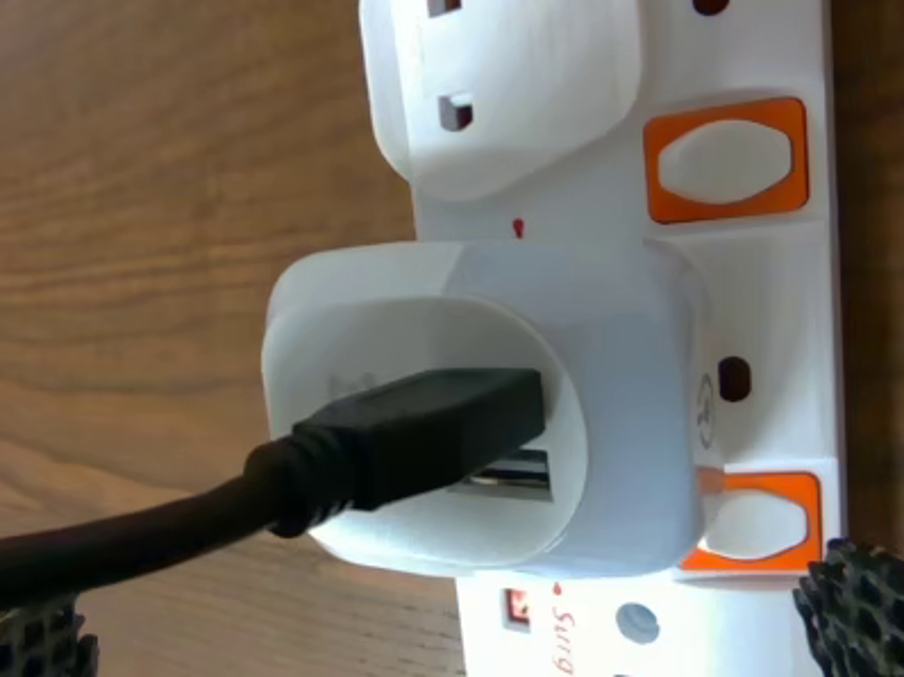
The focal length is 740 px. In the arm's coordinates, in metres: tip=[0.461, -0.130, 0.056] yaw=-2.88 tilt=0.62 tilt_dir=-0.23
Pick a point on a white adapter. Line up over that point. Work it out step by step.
White adapter: pixel (391, 310)
Spot straight below the gripper: (462, 593)
Error right in the image ≈ -0.008 m
Error up in the image ≈ 0.040 m
Image right, in the arm's axes = (cos(yaw), sin(yaw)) = (cos(-2.88), sin(-2.88)) = (-0.966, -0.259)
Image up, in the arm's axes = (-sin(yaw), cos(yaw)) = (0.259, -0.966)
Move = error right × image right + error up × image up = -0.008 × (-0.966, -0.259) + 0.040 × (0.259, -0.966) = (0.018, -0.037) m
Target = tip + move = (0.461, -0.130) + (0.018, -0.037) = (0.479, -0.167) m
Length of the move = √(0.018² + (-0.037)²) = 0.041 m
Lined up to begin with (within 0.02 m)? 0.041 ≥ 0.02, so no
